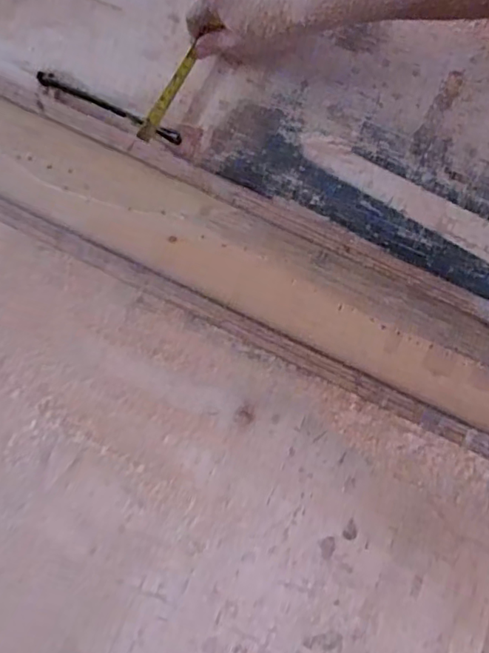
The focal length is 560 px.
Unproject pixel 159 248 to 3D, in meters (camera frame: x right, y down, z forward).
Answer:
(-0.076, -0.078, 0.542)

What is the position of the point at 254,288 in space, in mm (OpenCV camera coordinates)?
(12, -39, 525)

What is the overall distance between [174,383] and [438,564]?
0.929ft

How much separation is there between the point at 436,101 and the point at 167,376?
37.1 centimetres

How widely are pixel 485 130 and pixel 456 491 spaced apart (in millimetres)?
337

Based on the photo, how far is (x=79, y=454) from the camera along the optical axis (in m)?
0.583

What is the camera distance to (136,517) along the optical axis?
578mm

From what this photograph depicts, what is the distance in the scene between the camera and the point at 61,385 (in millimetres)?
586

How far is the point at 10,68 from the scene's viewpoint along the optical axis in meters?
0.586

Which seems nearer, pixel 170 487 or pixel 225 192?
pixel 225 192

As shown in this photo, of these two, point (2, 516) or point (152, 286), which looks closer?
point (152, 286)

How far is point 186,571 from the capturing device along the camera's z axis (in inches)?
22.52

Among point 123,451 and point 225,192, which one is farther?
point 123,451

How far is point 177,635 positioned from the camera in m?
0.575

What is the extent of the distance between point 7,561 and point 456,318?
0.452 meters

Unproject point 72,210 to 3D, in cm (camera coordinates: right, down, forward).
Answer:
(-16.0, -11.6, 55.8)

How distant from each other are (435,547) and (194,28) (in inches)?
20.71

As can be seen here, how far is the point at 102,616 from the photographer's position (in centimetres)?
58.8

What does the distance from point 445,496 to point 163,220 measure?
0.359m

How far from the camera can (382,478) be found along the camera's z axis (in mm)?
528

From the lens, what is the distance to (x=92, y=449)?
581 millimetres
